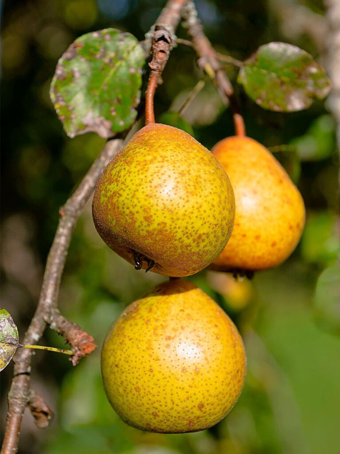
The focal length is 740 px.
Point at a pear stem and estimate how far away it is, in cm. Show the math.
Pixel: (151, 96)
Endpoints: (147, 124), (154, 71)
Apparent span = √((154 - 147)² + (124 - 71)²) = 53 px
Real span ≈ 2.4 cm
Depth = focal length × real span / apparent span = 740 × 2.4 / 53 = 33.5 cm
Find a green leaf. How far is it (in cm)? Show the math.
Pixel: (99, 83)
Endpoints: (73, 136), (119, 30)
Apparent span = √((119 - 73)² + (136 - 30)²) = 116 px
Real span ≈ 5.6 cm
Depth = focal length × real span / apparent span = 740 × 5.6 / 116 = 35.7 cm
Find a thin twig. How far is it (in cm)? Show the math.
Pixel: (192, 95)
Endpoints: (178, 113), (204, 78)
Apparent span = √((204 - 178)² + (113 - 78)²) = 44 px
Real span ≈ 2.4 cm
Depth = focal length × real span / apparent span = 740 × 2.4 / 44 = 40.4 cm
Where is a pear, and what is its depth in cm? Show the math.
Pixel: (164, 203)
Endpoints: (138, 131), (192, 273)
Apparent span = √((192 - 138)² + (273 - 131)²) = 152 px
Real span ≈ 6.2 cm
Depth = focal length × real span / apparent span = 740 × 6.2 / 152 = 30.2 cm
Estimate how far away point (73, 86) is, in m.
0.359
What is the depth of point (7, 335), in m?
0.296
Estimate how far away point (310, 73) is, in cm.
38.6
